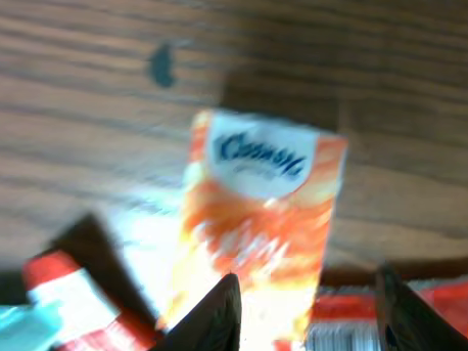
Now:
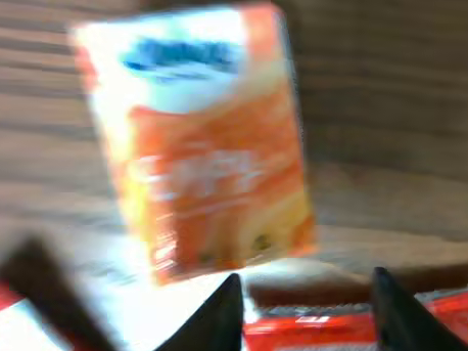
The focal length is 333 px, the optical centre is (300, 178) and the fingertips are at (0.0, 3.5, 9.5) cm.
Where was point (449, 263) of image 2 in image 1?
[444, 256]
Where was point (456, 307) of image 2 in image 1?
[448, 295]
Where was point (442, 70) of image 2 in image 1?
[453, 88]
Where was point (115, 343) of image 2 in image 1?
[152, 311]
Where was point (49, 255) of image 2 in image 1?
[101, 230]
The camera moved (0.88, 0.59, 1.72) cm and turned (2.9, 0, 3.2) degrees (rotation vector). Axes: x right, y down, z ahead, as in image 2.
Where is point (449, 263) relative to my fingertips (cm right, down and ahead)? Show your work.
Match in image 1: (444, 256)
Lens distortion: small
With the camera's turn undone = (444, 256) rotated by (-2.9, 0, -3.2) degrees = (450, 266)
Parallax in y = 266 - 263 = 3 px, too small to triangulate
Depth ~ 13.9 cm
Right of the camera = (x - centre x) * depth / focal length = (449 - 300) * 13.9 / 333 = 6.2 cm
Down from the camera = (y - centre y) * depth / focal length = (263 - 178) * 13.9 / 333 = 3.5 cm
Offset = (right, down, depth) - fingertips = (6.2, 3.5, 13.9) - (0.0, 3.5, 9.5) = (6.2, 0.0, 4.4) cm
Between the fingers? no
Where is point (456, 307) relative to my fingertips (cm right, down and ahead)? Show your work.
Match in image 1: (448, 295)
Lens distortion: small
With the camera's turn undone = (448, 295) rotated by (-2.9, 0, -3.2) degrees = (458, 306)
Parallax in x = 458 - 456 = 2 px, too small to triangulate
Depth ~ 12.5 cm
Right of the camera = (x - centre x) * depth / focal length = (456 - 300) * 12.5 / 333 = 5.9 cm
Down from the camera = (y - centre y) * depth / focal length = (307 - 178) * 12.5 / 333 = 4.8 cm
Offset = (right, down, depth) - fingertips = (5.9, 4.8, 12.5) - (0.0, 3.5, 9.5) = (5.9, 1.3, 3.0) cm
Between the fingers? no
